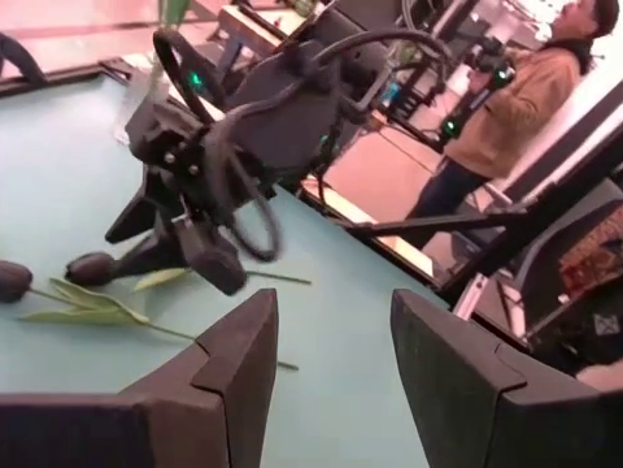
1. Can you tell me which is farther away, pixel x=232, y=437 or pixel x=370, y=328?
pixel x=370, y=328
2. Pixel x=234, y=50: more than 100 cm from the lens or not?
yep
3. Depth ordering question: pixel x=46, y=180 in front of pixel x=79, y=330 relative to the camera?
nope
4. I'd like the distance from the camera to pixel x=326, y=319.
approx. 57.8 cm
